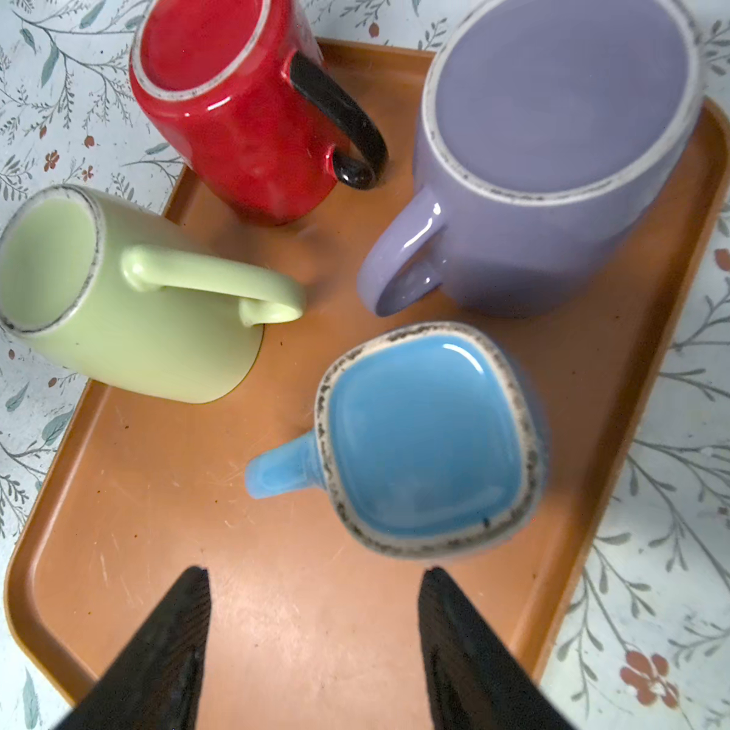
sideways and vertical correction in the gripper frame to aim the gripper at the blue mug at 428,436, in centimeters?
To line the gripper up with the blue mug at 428,436 in its own frame, it should move 2.8 centimeters to the right and 2.7 centimeters up.
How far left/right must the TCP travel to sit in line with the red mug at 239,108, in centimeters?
For the red mug at 239,108: 2.9 centimeters to the left.
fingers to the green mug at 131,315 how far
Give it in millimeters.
approx 116 millimeters
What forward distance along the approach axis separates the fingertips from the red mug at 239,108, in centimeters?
Still 13.3 centimeters.
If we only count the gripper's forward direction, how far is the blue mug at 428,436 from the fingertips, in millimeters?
18 millimeters.
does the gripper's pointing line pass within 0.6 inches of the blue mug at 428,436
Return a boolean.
false
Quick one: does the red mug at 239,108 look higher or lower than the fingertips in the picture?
The red mug at 239,108 is higher in the picture.
